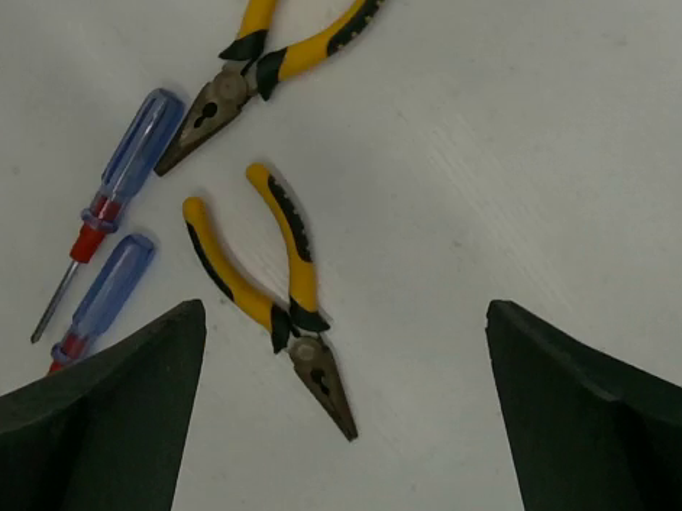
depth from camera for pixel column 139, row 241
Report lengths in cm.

about 30.1 cm

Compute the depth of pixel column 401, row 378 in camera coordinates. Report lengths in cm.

about 32.2 cm

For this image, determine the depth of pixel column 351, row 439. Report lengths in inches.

about 12.8 in

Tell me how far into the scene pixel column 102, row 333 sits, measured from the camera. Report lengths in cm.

about 32.0 cm

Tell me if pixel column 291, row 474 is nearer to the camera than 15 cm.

no

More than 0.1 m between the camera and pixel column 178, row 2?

yes

